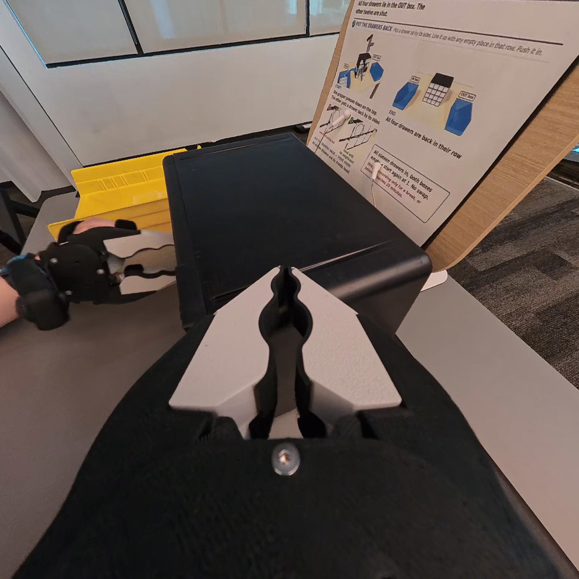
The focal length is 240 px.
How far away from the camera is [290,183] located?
0.747 ft

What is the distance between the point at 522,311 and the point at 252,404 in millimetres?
1618

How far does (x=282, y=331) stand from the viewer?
147 millimetres

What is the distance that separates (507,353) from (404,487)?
406 mm

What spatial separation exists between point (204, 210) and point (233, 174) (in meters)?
0.064

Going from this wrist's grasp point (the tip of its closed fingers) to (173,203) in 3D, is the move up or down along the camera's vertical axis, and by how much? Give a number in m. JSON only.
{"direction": "up", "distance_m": 0.063}

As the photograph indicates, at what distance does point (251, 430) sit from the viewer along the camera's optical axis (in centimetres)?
27.5

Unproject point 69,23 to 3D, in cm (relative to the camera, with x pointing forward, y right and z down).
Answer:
(179.9, -163.1, -197.1)

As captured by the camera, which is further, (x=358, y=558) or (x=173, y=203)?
(x=173, y=203)

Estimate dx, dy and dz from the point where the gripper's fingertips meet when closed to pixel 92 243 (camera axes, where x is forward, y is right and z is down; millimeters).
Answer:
(129, -227, -40)

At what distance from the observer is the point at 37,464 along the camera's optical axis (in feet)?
0.908

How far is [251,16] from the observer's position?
214.8 cm

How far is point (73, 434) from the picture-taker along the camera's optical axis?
29.5cm

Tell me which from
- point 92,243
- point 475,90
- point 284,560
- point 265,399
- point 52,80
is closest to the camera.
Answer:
point 284,560

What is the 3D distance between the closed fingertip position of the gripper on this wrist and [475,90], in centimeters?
22.5

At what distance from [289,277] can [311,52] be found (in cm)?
333.3

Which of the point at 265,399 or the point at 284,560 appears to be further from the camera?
the point at 265,399

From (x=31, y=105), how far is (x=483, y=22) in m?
3.082

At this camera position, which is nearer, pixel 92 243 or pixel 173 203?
pixel 173 203

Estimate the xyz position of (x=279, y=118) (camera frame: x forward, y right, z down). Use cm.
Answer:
(273.3, -11.7, -192.5)

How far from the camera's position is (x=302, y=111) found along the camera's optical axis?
2786 mm

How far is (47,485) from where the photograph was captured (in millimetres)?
265

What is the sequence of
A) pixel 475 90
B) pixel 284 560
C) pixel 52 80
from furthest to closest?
1. pixel 52 80
2. pixel 475 90
3. pixel 284 560

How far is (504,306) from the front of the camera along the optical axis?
47.95 inches

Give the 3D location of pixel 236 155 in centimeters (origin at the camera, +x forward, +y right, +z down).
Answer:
(27.1, -5.9, -14.9)

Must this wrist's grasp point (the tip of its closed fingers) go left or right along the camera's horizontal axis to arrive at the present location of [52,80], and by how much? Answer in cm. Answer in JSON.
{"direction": "left", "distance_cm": 188.3}

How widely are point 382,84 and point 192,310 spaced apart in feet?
1.092
